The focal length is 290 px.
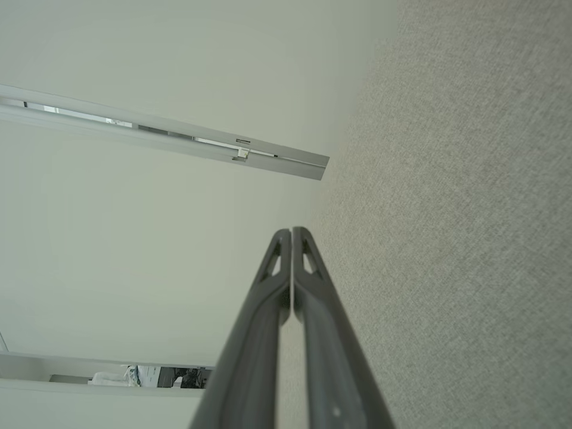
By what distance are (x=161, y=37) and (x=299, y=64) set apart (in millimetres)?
303

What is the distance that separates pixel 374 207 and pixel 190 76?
0.577m

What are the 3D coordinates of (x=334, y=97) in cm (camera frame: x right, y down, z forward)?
(11.8, -28.3, 71.2)

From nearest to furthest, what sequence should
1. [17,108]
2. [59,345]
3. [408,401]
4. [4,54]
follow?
[408,401], [4,54], [17,108], [59,345]

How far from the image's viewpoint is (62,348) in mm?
1157

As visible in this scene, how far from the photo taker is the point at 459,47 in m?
0.204

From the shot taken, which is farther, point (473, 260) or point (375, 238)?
point (375, 238)

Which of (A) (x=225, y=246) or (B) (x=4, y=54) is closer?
(B) (x=4, y=54)

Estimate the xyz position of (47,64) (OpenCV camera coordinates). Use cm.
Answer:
(-52.6, -33.2, 61.8)

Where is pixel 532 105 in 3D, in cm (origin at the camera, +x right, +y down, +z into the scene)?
(12.6, -5.6, 14.7)

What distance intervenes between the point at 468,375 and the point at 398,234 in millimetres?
103

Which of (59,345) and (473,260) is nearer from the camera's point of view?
(473,260)

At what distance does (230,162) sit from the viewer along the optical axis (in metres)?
0.787

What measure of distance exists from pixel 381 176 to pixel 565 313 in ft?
0.562

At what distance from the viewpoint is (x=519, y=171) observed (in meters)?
0.149

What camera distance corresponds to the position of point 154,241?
906 millimetres

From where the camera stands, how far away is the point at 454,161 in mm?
190

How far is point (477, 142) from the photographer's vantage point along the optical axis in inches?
6.92

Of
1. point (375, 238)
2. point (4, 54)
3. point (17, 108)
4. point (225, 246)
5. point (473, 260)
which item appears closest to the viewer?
point (473, 260)

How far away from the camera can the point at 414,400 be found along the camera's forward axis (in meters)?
0.191

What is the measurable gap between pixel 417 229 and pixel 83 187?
87.1cm

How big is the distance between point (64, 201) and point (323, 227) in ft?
2.577

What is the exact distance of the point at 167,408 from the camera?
98.2cm
